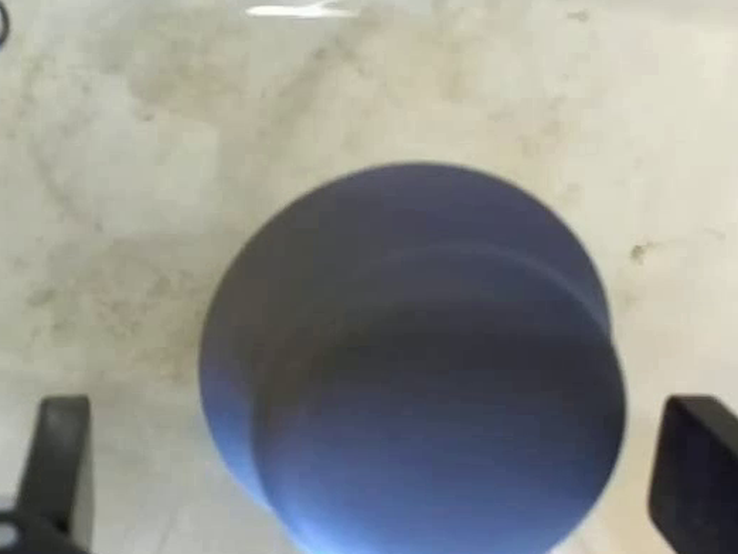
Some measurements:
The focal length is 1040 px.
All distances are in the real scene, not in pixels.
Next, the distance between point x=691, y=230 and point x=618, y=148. 2.9 cm
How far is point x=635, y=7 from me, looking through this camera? 25.5 cm
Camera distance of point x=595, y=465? 14.7 cm
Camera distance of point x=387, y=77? 24.8 cm
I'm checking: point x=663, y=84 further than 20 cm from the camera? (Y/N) Y
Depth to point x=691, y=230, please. 27.3 cm
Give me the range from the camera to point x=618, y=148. 26.5 cm
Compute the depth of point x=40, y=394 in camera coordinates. 25.2 cm
